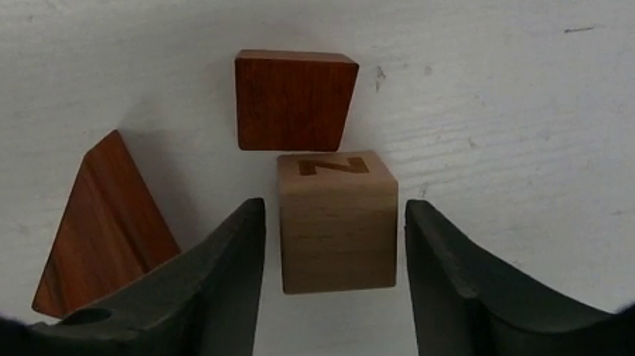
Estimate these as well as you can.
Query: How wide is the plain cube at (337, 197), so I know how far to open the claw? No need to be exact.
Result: 29 mm
